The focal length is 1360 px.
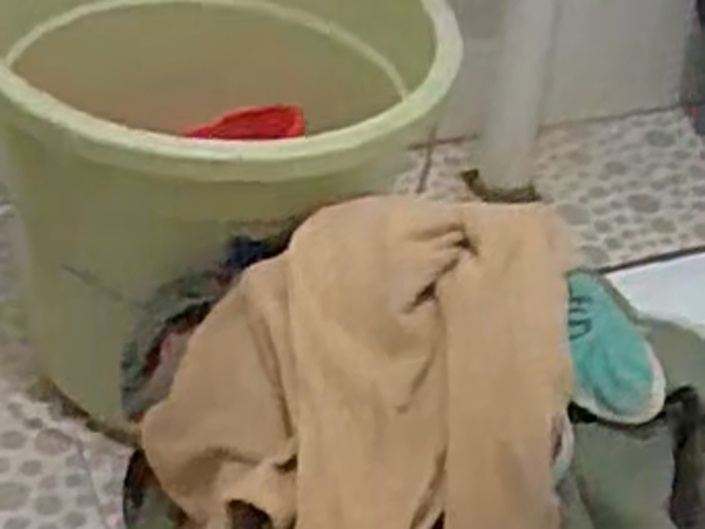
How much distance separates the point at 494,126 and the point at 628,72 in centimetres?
13.9

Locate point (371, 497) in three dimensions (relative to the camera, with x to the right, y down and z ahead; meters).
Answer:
(0.010, 0.114, 0.665)

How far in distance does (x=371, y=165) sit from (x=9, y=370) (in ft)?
1.284

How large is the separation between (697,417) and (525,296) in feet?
0.365

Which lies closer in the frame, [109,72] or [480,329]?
[480,329]

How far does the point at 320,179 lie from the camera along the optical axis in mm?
804

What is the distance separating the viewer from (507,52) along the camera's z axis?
1.259 meters

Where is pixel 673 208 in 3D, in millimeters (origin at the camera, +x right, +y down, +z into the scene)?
(300, -53, 1259)

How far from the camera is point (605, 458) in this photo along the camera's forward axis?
721 mm

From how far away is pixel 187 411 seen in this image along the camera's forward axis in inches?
29.40

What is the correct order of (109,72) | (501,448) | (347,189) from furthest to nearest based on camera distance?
(109,72) > (347,189) > (501,448)

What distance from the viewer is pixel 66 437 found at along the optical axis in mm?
979

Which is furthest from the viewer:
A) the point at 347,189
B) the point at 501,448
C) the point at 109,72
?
the point at 109,72

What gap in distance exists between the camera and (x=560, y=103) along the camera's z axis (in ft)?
4.307

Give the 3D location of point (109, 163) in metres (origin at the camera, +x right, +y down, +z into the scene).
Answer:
(-0.141, -0.059, 0.800)

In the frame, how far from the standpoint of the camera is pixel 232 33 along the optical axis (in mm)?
1038

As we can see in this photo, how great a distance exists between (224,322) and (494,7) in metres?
0.579

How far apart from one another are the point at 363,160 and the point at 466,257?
10.7 centimetres

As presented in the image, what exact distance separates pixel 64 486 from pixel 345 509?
1.135 ft

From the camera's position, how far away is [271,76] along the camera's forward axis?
1.069 m

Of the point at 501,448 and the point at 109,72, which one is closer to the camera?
the point at 501,448

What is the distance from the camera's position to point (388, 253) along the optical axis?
722mm
